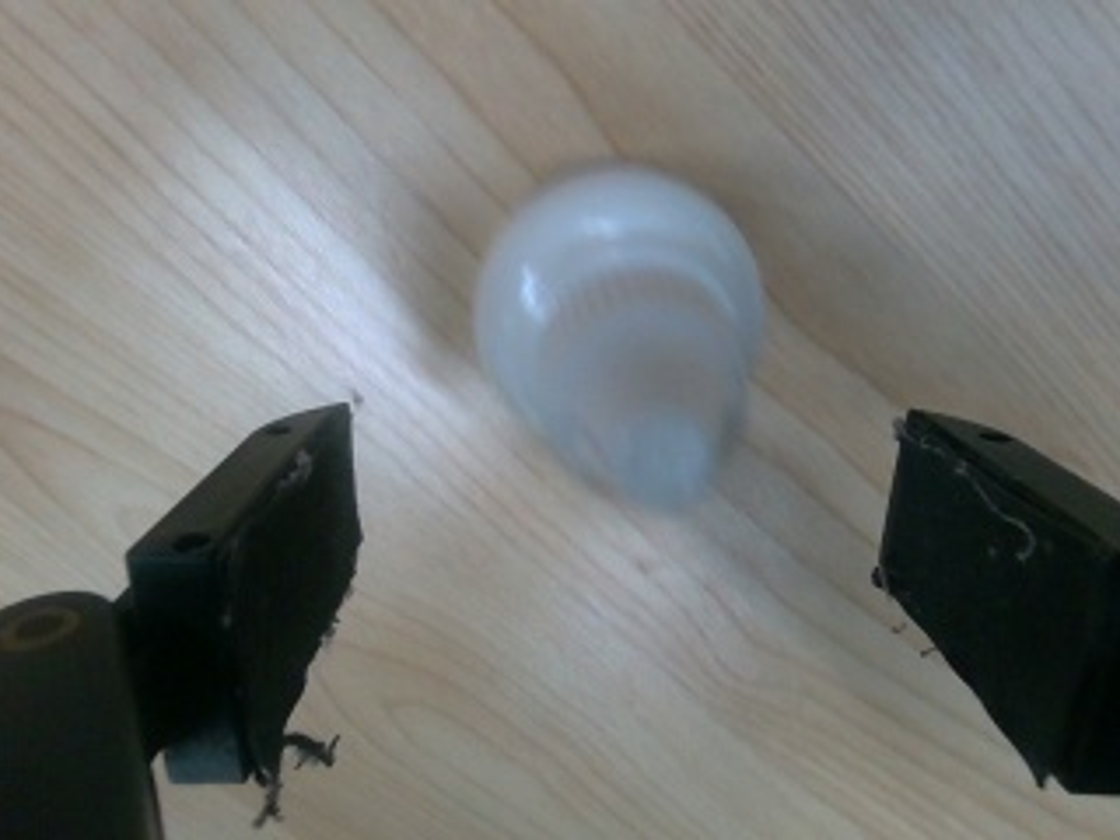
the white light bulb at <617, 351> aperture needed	0.05m.
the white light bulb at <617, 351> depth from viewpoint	0.13m.
